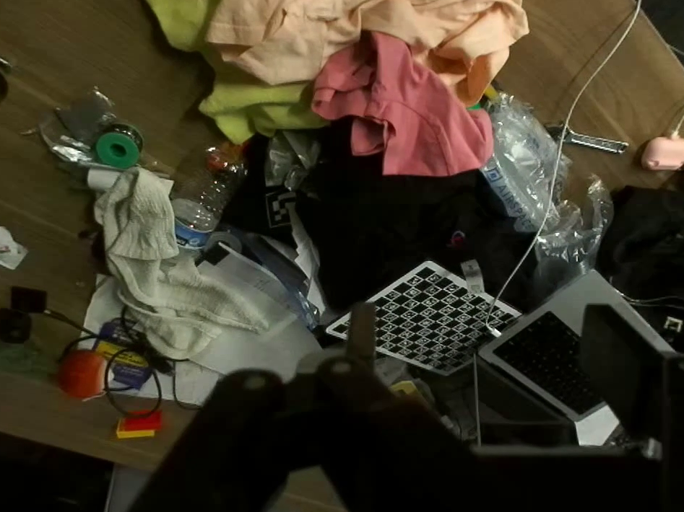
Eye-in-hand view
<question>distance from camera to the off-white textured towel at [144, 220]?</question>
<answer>70.5 cm</answer>
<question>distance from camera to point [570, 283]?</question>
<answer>75.3 cm</answer>
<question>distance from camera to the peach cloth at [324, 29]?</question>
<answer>58.9 cm</answer>
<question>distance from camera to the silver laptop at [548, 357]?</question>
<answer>82.4 cm</answer>
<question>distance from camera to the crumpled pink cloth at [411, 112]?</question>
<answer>60.6 cm</answer>
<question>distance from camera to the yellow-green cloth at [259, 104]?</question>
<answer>65.4 cm</answer>
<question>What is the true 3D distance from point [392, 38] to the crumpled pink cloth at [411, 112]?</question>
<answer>8.2 cm</answer>
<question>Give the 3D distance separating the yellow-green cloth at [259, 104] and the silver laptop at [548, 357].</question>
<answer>57.7 cm</answer>
